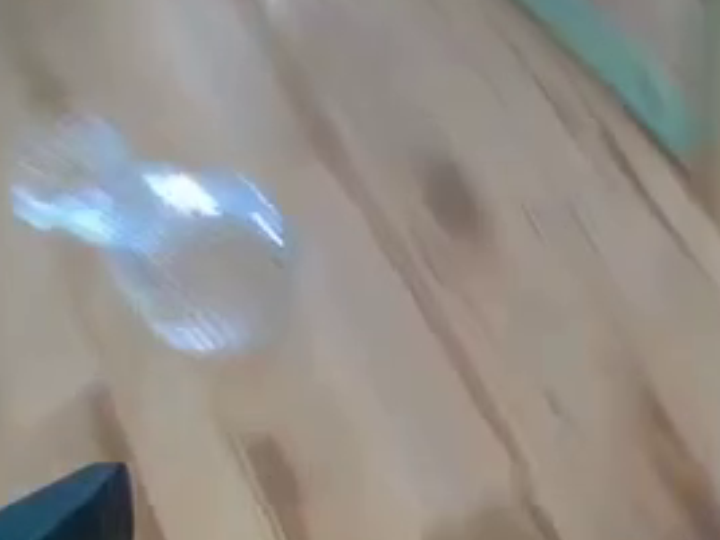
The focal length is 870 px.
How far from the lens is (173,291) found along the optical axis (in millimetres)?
352

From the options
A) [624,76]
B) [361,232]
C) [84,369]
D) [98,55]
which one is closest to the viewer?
[624,76]

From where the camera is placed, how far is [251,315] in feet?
1.095

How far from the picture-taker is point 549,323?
0.287 m

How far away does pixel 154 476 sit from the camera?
1.078 feet

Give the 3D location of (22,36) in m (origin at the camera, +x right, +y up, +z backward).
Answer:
(-0.163, 0.112, -0.433)

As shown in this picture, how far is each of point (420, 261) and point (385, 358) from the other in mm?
37

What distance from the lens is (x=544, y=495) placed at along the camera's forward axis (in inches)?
10.65

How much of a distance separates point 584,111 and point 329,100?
0.330ft

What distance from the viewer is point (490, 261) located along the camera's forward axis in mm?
302

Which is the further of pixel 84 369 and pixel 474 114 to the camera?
pixel 84 369

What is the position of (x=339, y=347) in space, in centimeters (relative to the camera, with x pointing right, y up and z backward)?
(-0.7, -2.9, -31.5)

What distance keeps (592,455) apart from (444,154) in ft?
0.395

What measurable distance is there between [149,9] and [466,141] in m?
0.173

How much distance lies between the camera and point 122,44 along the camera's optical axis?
40.4cm

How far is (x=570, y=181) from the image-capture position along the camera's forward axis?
300mm

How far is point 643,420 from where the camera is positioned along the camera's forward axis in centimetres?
26.6

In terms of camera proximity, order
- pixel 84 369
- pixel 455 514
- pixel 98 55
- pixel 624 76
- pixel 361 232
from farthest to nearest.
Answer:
pixel 98 55 > pixel 84 369 > pixel 361 232 > pixel 624 76 > pixel 455 514

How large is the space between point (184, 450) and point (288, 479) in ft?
0.153

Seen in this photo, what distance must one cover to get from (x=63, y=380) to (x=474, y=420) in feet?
0.580

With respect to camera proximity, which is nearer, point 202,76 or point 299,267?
point 299,267

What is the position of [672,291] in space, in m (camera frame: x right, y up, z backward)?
(0.099, -0.007, -0.275)

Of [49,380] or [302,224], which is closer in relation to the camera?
[302,224]
